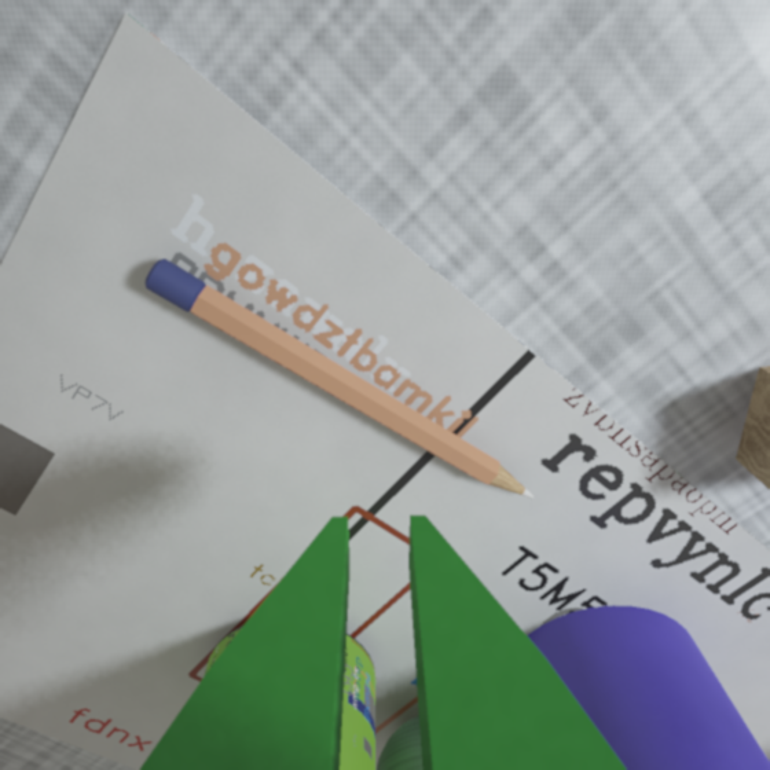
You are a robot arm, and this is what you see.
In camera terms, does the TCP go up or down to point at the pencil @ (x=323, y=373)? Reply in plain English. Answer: It's up.
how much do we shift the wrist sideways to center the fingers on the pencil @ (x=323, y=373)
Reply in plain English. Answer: 0.7 inches left, approximately.
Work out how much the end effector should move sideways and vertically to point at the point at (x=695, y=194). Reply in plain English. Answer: Translate 3.6 inches right and 2.5 inches up.
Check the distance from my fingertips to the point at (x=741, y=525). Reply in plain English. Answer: That's about 6.7 inches.
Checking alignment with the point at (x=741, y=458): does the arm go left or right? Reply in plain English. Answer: Should be right.
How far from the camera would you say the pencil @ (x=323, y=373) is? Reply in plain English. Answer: I'd estimate 6.3 inches.
